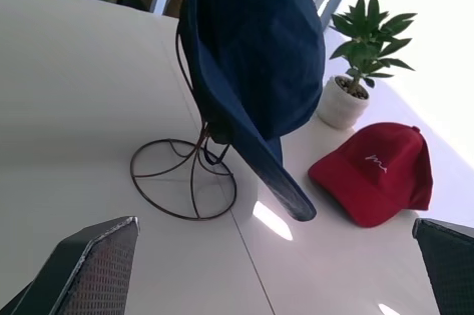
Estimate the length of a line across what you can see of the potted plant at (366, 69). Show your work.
True span ≈ 22.9 cm
Edge pixels: (359, 116), (378, 1)
Span in pixels = √((378 - 359)² + (116 - 1)²) = 117 px
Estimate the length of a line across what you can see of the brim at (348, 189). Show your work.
True span ≈ 15.5 cm
Edge pixels: (316, 162), (385, 220)
Span in pixels = √((385 - 316)² + (220 - 162)²) = 90 px
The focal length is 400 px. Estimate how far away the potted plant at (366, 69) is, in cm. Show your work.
Depth = focal length × true span / span in pixels = 400 × 22.9 / 117 = 78.3 cm
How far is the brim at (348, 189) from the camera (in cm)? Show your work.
Depth = focal length × true span / span in pixels = 400 × 15.5 / 90 = 68.9 cm
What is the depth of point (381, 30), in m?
0.79
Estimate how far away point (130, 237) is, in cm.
9.8
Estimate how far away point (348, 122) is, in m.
0.87
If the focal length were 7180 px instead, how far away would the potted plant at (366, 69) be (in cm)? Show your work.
Depth = focal length × true span / span in pixels = 7180 × 22.9 / 117 = 1405.3 cm
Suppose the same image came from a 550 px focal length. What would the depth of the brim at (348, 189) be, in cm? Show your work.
Depth = focal length × true span / span in pixels = 550 × 15.5 / 90 = 94.7 cm
